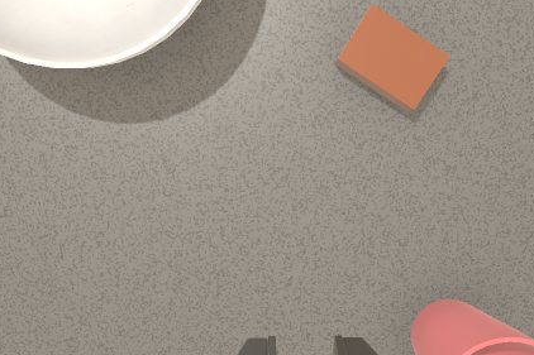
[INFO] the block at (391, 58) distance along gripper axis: 10.3 inches
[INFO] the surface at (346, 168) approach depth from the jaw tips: 10.1 inches
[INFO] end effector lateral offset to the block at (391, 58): 3.2 inches to the right
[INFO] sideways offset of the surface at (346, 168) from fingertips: 2.2 inches to the right
